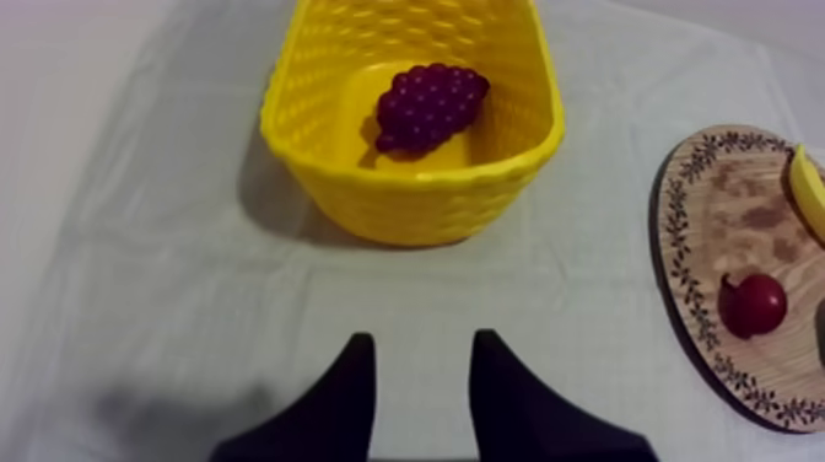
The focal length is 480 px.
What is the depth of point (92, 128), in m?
0.417
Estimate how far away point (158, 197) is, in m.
0.379
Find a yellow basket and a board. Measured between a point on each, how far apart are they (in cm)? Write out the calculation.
Yellow basket: pixel (405, 203), depth ≈ 27.5 cm
Board: pixel (688, 246), depth ≈ 34.6 cm
Gap in the image plane ≈ 23.3 cm
Depth gap = 34.6 - 27.5 = 7.1 cm
Distance = √(gap in the image plane² + depth gap²) = √(23.3² + 7.1²) = 24.4 cm
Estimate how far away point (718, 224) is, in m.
0.361
